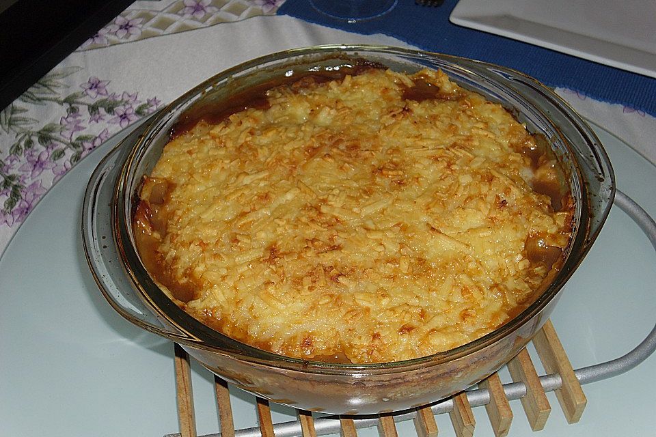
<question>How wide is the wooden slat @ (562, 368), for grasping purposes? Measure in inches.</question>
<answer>0.5 inches</answer>
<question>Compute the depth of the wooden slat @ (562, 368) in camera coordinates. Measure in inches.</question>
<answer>22.1 inches</answer>
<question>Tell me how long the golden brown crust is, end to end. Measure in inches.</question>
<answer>8.7 inches</answer>
